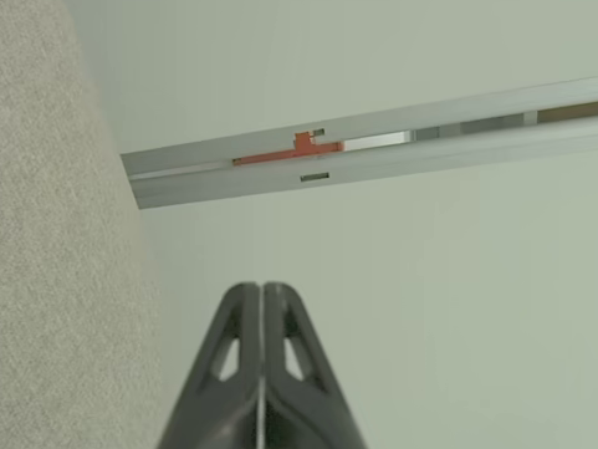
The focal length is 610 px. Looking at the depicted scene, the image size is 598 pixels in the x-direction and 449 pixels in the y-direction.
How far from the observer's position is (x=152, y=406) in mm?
394

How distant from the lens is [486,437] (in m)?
0.967

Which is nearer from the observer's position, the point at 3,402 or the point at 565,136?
the point at 3,402

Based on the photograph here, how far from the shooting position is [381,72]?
0.712 meters

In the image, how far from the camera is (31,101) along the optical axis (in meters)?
0.298

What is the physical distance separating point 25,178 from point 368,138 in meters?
0.523

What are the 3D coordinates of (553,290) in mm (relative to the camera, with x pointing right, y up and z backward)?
(340, -89, -843)

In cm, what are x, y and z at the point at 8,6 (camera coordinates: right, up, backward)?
(-14.2, 10.7, -29.0)

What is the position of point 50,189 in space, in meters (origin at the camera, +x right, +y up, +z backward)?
(-0.126, 0.018, -0.300)

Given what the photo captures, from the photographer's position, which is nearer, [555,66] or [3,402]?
[3,402]

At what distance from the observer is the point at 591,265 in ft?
2.708

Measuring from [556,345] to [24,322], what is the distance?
803mm

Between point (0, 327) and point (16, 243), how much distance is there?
41 millimetres

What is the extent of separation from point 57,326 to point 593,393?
0.873 m

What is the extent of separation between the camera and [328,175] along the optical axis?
76.8 centimetres

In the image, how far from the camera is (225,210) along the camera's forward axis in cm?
78.6

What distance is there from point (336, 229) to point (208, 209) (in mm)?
168

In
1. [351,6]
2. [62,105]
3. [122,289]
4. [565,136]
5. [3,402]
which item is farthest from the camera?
[565,136]

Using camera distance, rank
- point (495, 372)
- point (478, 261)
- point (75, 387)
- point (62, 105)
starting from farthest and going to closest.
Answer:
1. point (495, 372)
2. point (478, 261)
3. point (62, 105)
4. point (75, 387)

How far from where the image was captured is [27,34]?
12.05 inches

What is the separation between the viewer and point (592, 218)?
79.6 centimetres

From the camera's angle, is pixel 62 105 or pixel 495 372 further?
pixel 495 372

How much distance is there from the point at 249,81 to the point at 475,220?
0.333 m
